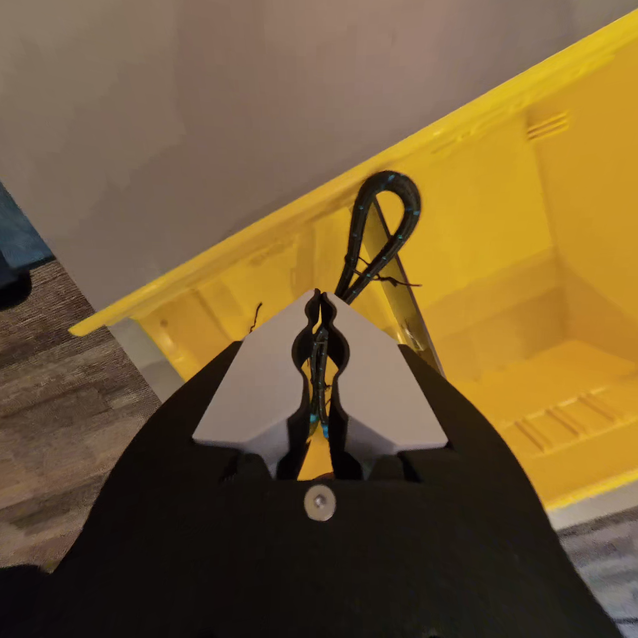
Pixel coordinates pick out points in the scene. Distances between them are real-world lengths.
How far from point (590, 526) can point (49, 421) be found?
263.4cm

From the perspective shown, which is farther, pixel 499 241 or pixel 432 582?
pixel 499 241

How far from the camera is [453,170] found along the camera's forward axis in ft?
0.610

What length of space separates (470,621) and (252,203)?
0.208m

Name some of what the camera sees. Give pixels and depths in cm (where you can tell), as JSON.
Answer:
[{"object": "yellow plastic bin", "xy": [500, 276], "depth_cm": 21.3}, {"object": "black braided HDMI cable", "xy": [381, 238]}, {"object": "divider", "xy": [407, 303], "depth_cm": 21.6}]

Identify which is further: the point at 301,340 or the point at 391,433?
the point at 301,340

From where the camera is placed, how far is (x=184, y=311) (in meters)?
0.181

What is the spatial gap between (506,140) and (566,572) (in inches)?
9.03

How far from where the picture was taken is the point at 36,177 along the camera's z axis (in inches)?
6.98

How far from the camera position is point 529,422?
0.194 metres

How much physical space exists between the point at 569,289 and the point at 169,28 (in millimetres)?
326

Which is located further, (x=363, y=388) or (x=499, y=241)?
(x=499, y=241)

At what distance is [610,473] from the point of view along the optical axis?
0.153 m

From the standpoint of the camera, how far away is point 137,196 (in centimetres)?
18.4

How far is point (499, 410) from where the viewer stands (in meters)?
0.209

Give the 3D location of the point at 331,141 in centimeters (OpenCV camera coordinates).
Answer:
(0.9, -11.9, 17.9)

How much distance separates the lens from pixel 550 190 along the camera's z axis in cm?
19.0

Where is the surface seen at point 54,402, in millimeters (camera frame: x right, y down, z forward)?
(-1021, 321, 1032)
